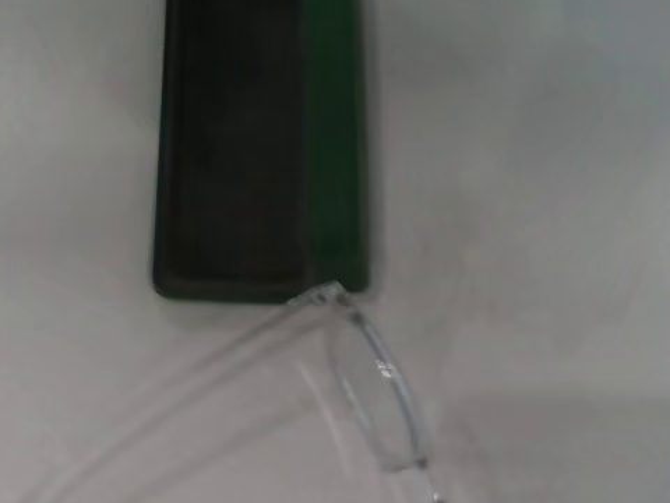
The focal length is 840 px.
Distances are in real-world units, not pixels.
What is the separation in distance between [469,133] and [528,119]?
1.12 inches

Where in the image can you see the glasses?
(378, 393)

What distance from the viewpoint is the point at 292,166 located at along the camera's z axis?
1.139ft

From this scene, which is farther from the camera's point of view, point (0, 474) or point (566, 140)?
point (566, 140)

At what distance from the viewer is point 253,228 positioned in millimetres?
338

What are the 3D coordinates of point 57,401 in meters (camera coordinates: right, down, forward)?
(-0.101, 0.054, 0.306)

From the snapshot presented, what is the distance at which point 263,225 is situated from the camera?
33.9 centimetres

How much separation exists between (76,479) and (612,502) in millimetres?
203

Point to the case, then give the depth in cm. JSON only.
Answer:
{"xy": [232, 141], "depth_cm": 34.6}

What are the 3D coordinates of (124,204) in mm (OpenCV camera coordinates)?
(-83, -19, 333)

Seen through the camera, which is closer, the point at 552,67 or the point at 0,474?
the point at 0,474

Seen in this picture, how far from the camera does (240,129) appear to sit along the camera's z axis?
348mm

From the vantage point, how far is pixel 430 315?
341 millimetres

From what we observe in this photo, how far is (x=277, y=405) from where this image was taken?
322 millimetres

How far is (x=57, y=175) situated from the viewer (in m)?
0.331

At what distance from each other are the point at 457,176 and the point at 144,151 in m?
0.131

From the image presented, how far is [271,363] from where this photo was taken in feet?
1.071

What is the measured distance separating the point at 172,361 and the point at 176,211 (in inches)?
2.33
